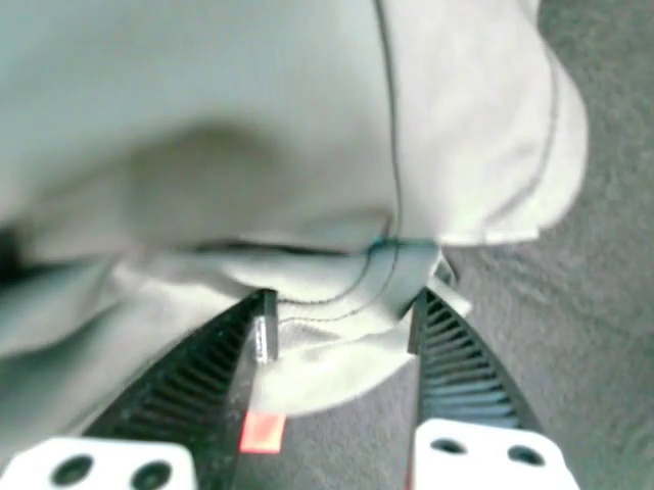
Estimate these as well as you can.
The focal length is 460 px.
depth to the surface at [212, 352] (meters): 0.118
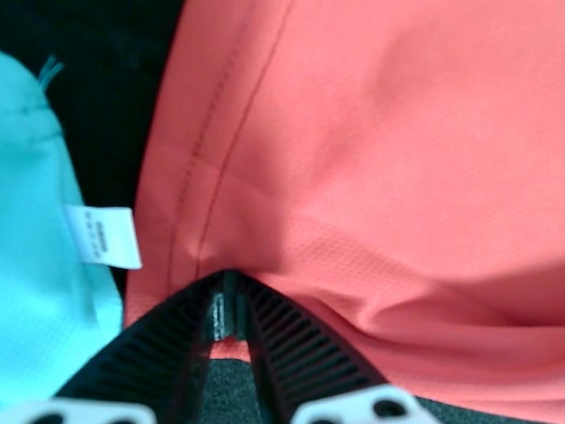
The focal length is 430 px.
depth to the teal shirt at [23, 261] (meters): 0.122
